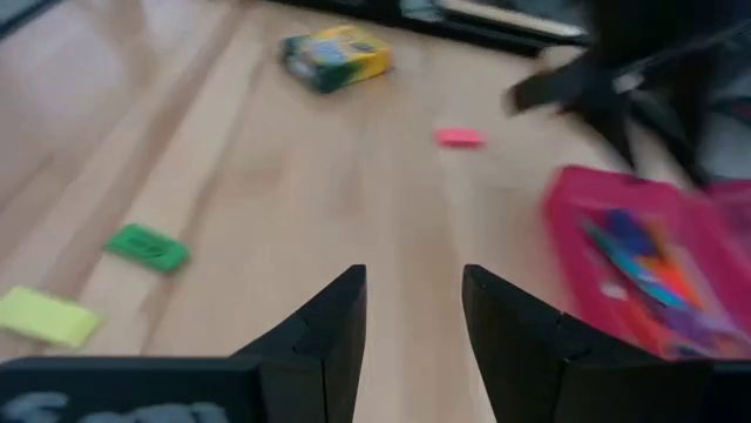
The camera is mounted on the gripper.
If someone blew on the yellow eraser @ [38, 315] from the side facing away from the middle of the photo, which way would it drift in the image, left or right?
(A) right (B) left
(A) right
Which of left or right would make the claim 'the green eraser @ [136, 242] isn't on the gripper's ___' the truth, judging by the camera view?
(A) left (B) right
(B) right
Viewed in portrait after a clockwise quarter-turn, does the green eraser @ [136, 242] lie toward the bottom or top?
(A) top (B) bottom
(A) top
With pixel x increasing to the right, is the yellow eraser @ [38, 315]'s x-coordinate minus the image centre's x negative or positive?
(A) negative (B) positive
(A) negative
